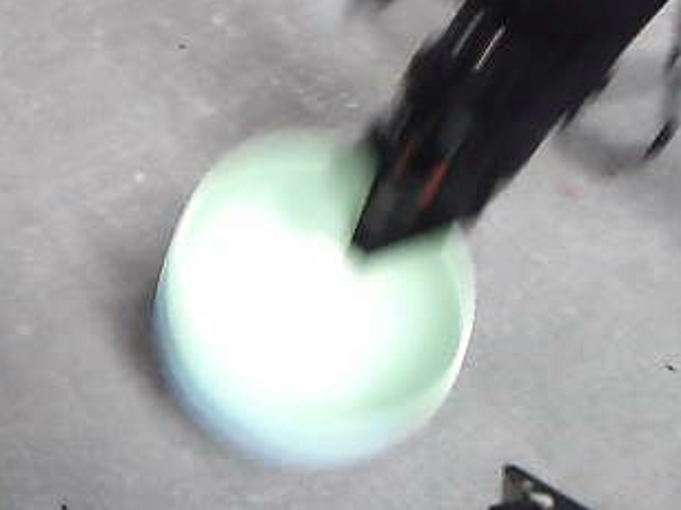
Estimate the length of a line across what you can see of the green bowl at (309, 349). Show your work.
True size ≈ 13.8 cm
Edge pixels: (171, 247), (460, 362)
Size in pixels = sqrt((460 - 171)^2 + (362 - 247)^2) = 311 px
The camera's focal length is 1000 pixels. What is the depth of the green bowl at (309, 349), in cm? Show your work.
Depth = focal length * true size / size in pixels = 1000 * 13.8 / 311 = 44.4 cm
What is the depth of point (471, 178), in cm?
40.0
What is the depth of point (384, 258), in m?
0.451
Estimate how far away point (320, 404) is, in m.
0.445
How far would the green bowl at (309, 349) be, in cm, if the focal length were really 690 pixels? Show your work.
Depth = focal length * true size / size in pixels = 690 * 13.8 / 311 = 30.6 cm
